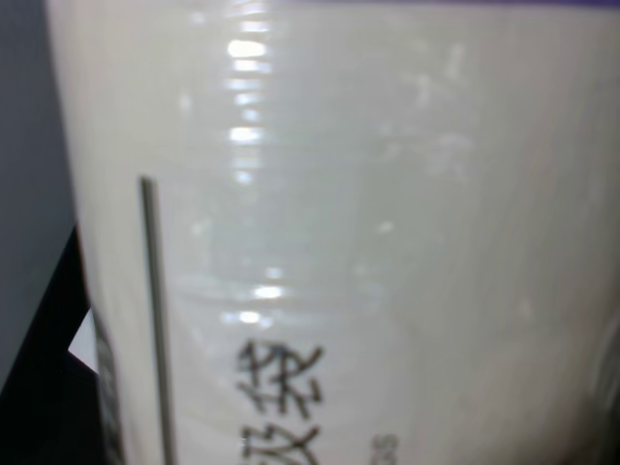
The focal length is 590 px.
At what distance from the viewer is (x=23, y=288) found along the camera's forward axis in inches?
20.23

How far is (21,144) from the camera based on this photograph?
0.501 metres

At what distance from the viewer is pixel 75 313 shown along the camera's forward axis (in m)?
0.477

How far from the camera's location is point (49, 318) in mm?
489

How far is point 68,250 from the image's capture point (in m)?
0.506
